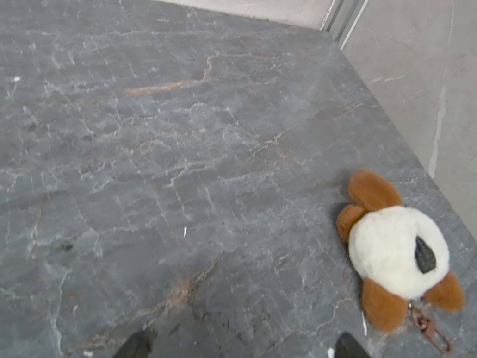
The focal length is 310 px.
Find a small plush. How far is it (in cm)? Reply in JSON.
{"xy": [399, 255], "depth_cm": 20.5}
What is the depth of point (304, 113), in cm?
33.7
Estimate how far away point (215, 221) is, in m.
0.219
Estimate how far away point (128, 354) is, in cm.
8.1
